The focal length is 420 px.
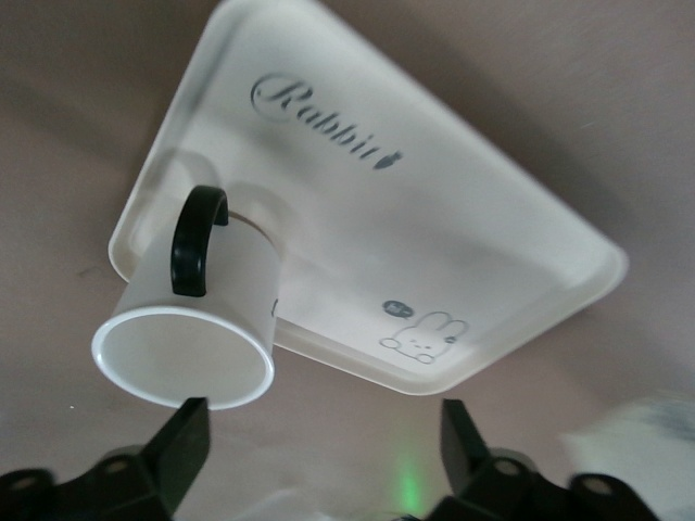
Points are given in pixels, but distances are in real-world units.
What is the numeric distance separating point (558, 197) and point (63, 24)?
0.918 feet

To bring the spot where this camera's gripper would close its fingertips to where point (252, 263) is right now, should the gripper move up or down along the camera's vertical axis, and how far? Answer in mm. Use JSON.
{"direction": "up", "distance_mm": 63}

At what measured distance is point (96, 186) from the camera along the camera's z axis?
0.250 metres

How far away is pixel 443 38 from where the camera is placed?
0.654 feet

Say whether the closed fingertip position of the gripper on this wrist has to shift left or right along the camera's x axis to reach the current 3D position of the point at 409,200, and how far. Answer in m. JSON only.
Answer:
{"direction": "right", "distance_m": 0.047}

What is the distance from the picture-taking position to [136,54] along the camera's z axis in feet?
0.660

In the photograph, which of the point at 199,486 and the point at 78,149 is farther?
the point at 199,486

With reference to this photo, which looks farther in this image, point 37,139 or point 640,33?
point 37,139

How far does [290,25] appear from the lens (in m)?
0.189

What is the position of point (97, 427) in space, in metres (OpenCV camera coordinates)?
(-0.276, 0.176, 0.453)

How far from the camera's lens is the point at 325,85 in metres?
0.210

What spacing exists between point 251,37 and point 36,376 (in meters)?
0.373

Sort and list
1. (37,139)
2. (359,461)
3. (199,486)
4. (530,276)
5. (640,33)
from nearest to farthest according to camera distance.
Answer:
(640,33) < (37,139) < (530,276) < (359,461) < (199,486)

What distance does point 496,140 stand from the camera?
0.235 metres

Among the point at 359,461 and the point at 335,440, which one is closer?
the point at 335,440

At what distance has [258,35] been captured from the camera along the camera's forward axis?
0.192 meters

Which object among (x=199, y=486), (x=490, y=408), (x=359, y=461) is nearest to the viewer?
(x=490, y=408)

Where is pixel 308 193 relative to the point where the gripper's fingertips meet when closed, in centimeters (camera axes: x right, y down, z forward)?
(-1.5, -10.6, 9.1)

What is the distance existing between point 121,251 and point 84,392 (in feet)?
0.703

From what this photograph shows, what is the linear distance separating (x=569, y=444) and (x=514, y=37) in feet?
1.605

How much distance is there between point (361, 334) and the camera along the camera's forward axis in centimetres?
35.2

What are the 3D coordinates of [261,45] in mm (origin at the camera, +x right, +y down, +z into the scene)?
(-42, -103, 195)

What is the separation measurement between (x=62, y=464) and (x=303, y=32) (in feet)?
1.922

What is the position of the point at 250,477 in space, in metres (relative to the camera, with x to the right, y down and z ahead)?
(-0.133, 0.281, 0.555)

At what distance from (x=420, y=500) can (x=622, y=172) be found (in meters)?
0.565

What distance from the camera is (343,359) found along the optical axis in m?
0.369

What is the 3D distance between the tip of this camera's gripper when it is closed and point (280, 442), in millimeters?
360
